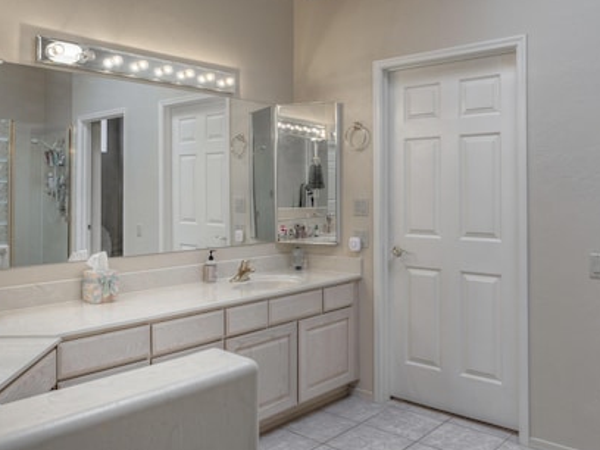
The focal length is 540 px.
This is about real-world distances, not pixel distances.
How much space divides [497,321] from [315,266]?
1.25 metres

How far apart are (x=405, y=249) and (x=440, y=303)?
401 millimetres

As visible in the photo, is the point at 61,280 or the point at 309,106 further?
the point at 309,106

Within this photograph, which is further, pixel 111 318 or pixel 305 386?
pixel 305 386

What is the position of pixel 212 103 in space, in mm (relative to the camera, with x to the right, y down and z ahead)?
(-546, -756, 3346)

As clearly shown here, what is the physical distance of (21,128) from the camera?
2.46 meters

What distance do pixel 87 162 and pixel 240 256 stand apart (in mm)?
1213

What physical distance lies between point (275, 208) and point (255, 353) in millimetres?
1164

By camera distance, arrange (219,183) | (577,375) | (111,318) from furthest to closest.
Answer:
(219,183)
(577,375)
(111,318)

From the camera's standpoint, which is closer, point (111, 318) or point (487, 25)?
point (111, 318)

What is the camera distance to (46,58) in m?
2.54

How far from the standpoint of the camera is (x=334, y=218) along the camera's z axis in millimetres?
3713

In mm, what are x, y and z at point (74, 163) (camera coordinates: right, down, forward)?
(-1116, -302, 2653)

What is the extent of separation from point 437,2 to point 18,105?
2374 mm

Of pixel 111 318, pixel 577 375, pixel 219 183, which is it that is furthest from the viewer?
pixel 219 183

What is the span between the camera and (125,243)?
9.53 ft

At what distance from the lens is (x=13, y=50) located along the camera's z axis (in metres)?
2.44

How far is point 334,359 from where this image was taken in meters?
3.45

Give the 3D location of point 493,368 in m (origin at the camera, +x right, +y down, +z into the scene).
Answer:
(1.12, 0.83, 3.21)

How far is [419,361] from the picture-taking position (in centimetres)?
351

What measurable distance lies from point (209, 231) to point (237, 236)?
25 cm

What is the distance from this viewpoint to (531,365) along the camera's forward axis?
116 inches

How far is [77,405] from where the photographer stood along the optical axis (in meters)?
0.68
